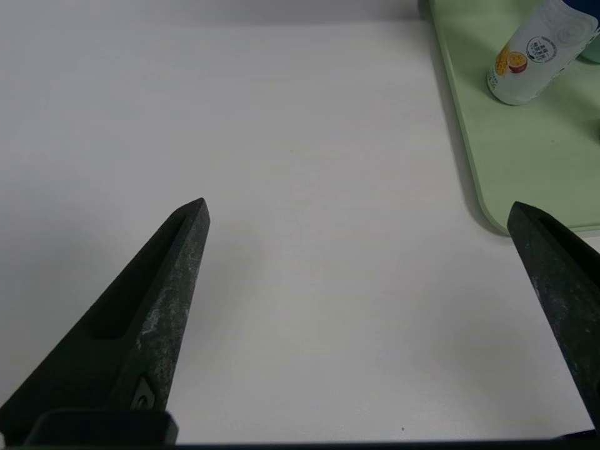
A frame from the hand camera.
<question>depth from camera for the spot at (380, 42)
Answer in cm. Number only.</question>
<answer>36.5</answer>
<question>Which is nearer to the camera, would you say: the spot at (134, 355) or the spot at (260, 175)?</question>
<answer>spot at (134, 355)</answer>
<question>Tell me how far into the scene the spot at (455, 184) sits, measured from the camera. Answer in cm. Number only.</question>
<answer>32.4</answer>
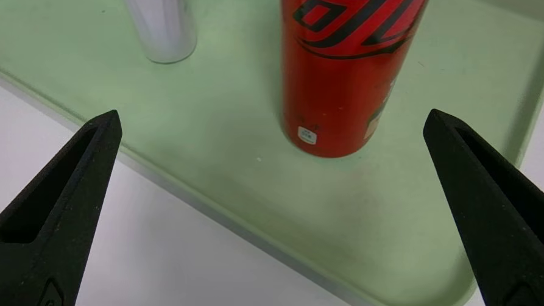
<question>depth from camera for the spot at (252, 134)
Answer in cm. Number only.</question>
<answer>24.2</answer>
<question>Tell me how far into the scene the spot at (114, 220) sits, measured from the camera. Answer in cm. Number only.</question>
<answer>22.0</answer>
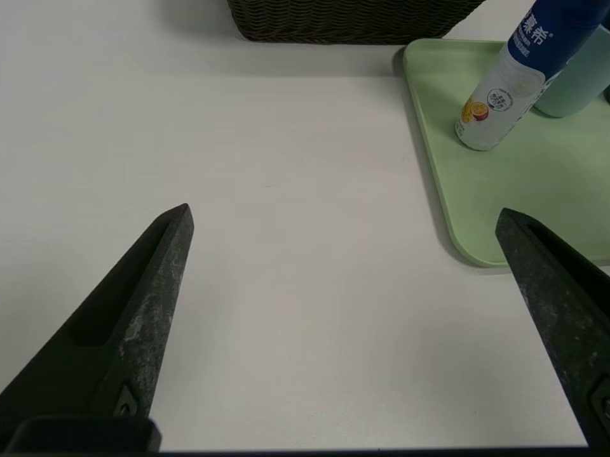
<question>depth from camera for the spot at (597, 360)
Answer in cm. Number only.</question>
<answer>8.0</answer>
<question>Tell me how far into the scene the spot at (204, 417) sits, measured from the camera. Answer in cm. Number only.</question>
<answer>27.5</answer>
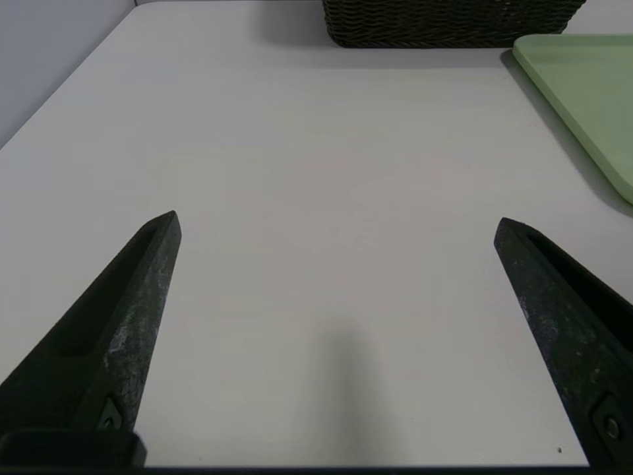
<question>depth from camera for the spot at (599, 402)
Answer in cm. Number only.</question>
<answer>8.1</answer>
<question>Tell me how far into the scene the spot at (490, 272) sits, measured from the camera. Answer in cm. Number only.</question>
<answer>22.6</answer>
